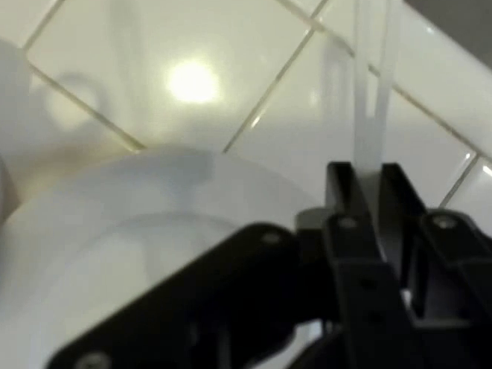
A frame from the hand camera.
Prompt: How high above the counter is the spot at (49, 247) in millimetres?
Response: Roughly 17 mm.

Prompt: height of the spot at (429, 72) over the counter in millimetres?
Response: Roughly 0 mm.

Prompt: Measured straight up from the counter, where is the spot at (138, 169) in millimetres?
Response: Roughly 18 mm.

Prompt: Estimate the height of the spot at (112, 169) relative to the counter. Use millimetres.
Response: Roughly 19 mm.

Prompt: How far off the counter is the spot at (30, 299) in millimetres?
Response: Roughly 16 mm.

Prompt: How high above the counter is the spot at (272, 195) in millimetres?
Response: Roughly 17 mm.

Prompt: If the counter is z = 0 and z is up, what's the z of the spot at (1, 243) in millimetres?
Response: Roughly 20 mm.

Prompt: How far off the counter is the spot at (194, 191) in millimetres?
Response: Roughly 15 mm.

